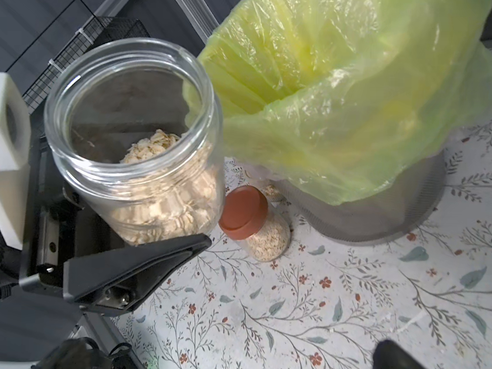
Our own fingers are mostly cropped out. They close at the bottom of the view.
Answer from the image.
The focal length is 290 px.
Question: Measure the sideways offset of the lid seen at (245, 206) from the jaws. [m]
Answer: right: 0.019 meters

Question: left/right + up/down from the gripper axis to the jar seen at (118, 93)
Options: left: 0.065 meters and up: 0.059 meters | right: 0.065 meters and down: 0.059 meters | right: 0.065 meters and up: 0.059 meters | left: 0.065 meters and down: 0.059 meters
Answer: left: 0.065 meters and up: 0.059 meters

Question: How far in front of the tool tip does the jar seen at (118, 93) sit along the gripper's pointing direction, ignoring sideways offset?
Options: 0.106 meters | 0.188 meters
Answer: 0.106 meters

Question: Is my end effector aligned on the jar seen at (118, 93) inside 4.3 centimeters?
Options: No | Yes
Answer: No

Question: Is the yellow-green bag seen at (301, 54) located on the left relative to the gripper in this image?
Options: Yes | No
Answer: No

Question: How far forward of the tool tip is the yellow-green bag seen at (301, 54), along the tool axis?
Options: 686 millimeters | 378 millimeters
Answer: 378 millimeters

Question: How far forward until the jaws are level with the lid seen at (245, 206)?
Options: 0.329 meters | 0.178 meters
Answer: 0.329 meters

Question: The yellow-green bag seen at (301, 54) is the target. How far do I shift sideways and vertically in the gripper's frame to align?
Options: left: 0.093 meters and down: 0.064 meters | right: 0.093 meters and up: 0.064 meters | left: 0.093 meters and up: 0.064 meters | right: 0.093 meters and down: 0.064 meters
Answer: right: 0.093 meters and up: 0.064 meters

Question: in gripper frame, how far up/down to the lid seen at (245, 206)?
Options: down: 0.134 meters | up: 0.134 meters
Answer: down: 0.134 meters

